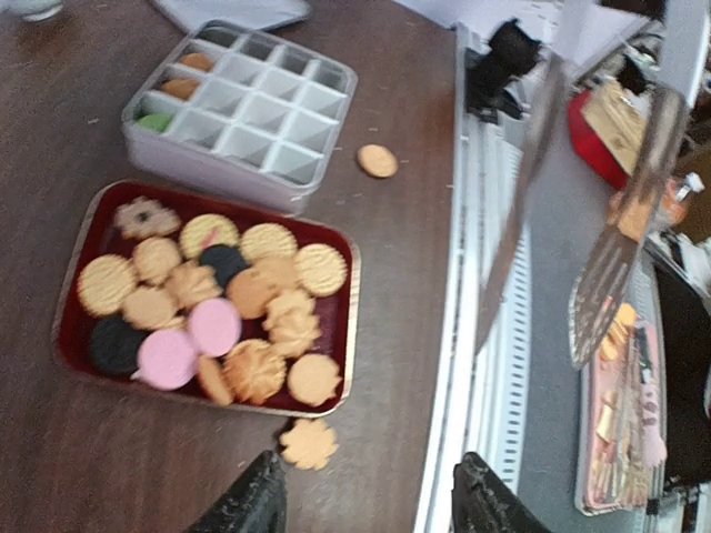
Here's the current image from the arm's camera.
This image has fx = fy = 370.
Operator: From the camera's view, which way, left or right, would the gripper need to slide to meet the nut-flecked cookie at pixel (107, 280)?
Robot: left
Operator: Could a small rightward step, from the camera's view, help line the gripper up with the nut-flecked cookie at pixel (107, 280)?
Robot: no
